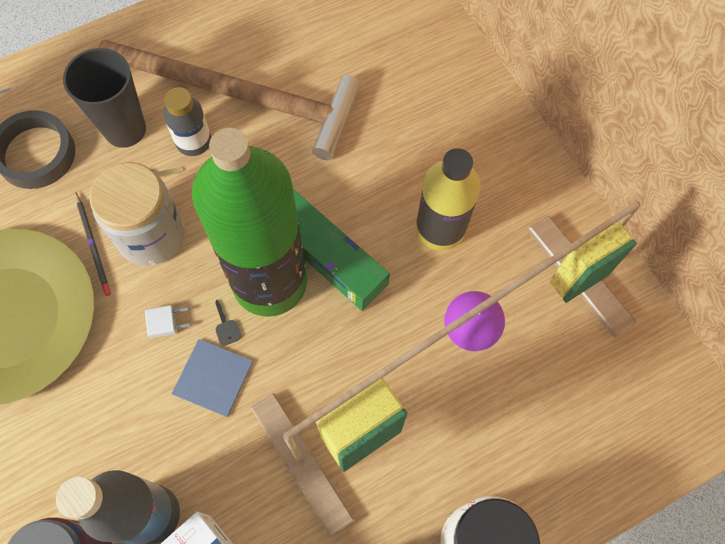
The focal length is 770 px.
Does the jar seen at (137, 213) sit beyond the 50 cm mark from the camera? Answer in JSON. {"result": true}
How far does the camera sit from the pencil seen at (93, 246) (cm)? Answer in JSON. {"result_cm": 89.4}
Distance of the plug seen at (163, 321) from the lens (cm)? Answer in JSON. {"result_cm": 85.5}
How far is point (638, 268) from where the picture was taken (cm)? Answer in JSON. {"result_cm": 90.0}
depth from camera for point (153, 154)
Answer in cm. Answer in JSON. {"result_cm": 94.6}
